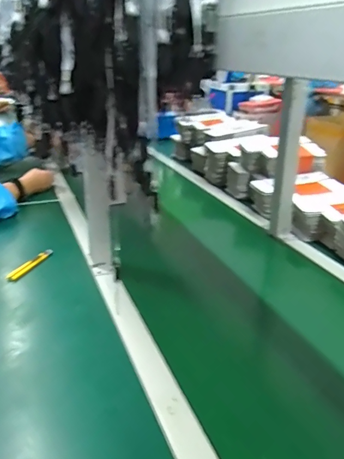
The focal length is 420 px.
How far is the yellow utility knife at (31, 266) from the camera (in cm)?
85.0
